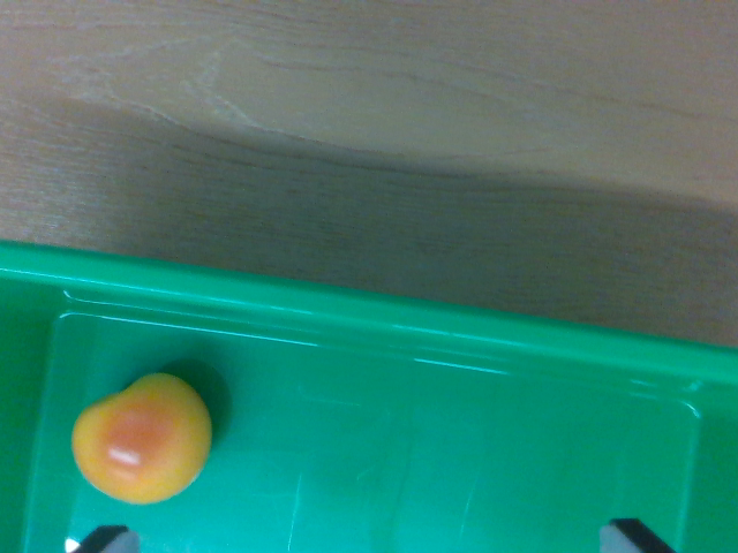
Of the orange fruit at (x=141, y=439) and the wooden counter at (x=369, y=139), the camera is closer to the orange fruit.
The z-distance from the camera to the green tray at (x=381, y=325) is 24.3 centimeters.
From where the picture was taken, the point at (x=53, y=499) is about 36.6 centimeters away.
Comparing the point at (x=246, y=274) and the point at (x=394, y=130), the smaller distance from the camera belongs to the point at (x=246, y=274).
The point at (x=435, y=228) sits 37.7 centimeters from the camera.
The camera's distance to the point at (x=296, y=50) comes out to 37.2 centimeters.
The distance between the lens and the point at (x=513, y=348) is 24.4 centimeters.
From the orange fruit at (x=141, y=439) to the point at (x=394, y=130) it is 19.9 centimeters.
